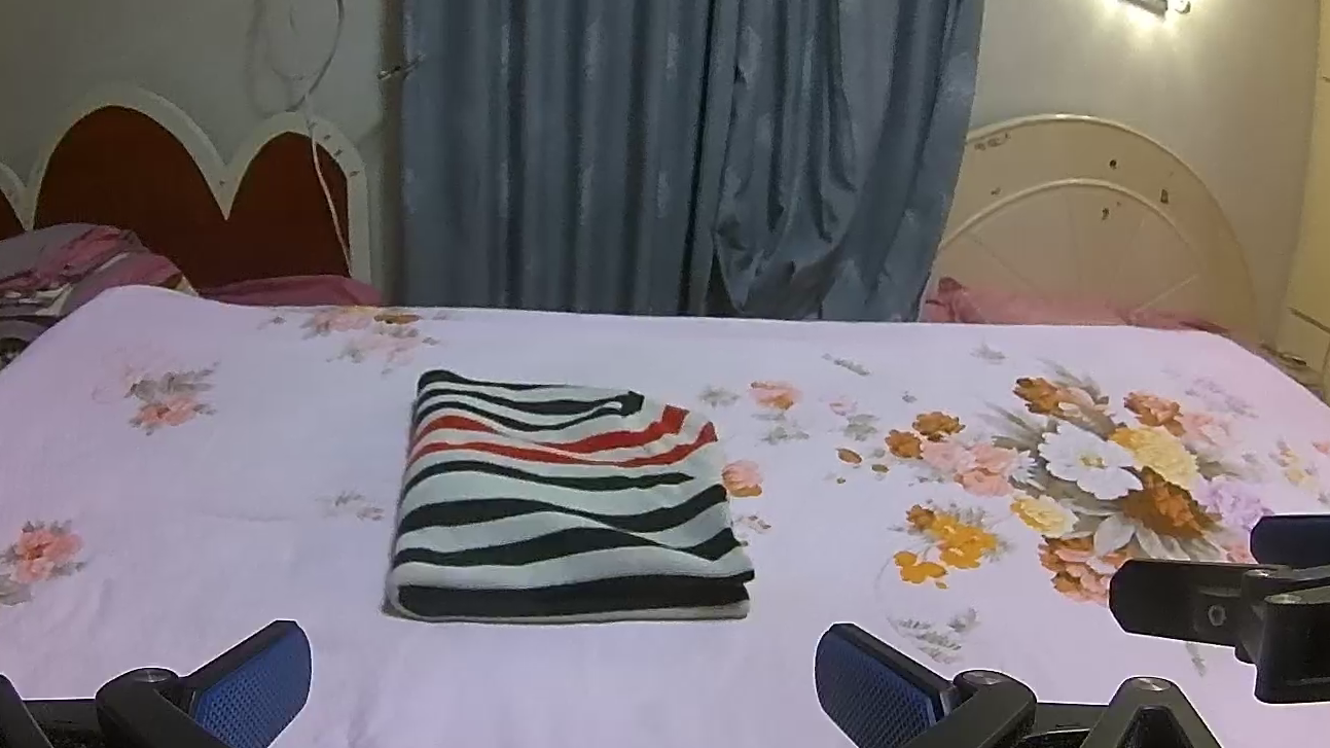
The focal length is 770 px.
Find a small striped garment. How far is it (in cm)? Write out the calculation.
Position in the image: (567, 505)
Edges: (399, 491), (733, 529)
Size in pixels = sqrt((733 - 399)**2 + (529 - 491)**2) = 336 px
Physical size ~ 22.0 cm
Distance = focal length * physical size / size in pixels = 770 * 22.0 / 336 = 50.4 cm
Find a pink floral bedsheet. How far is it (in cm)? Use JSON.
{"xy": [155, 515], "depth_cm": 51.8}
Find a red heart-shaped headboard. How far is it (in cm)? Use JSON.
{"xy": [176, 186], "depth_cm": 180.5}
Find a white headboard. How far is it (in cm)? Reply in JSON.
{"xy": [1102, 227], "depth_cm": 192.6}
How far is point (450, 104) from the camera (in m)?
1.759
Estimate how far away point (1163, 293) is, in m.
2.006
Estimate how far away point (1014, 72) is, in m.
1.756
